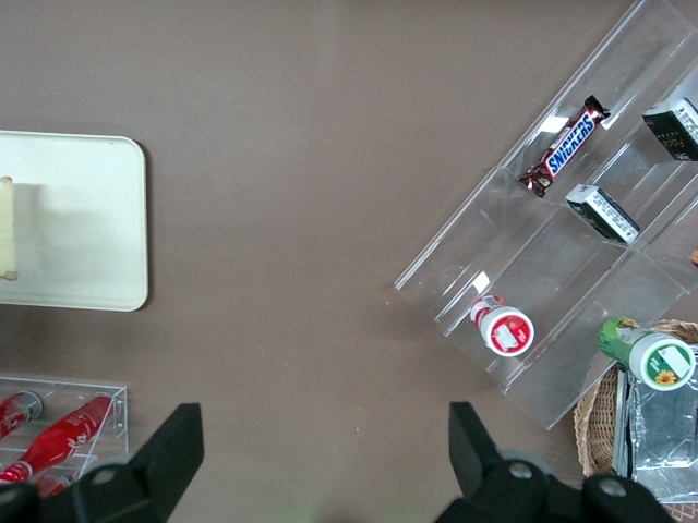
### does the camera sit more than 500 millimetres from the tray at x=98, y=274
Yep

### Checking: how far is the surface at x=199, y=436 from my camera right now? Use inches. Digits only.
5.4

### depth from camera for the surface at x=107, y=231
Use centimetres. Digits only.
63.7

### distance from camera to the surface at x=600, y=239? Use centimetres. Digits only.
60.0

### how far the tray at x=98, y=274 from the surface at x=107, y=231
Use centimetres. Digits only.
6.6

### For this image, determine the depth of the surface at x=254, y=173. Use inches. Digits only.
24.2

